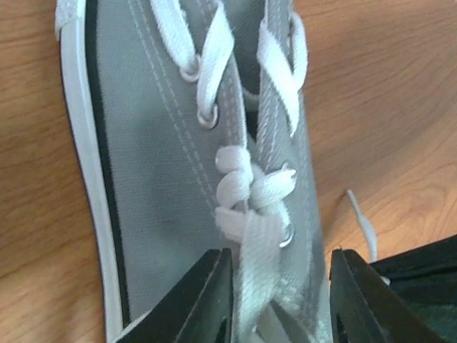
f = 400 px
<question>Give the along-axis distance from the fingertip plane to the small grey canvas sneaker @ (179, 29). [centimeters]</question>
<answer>5.7 centimeters</answer>
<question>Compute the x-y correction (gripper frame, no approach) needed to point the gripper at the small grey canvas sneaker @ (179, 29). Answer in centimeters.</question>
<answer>left by 3.3 centimeters, up by 4.8 centimeters</answer>
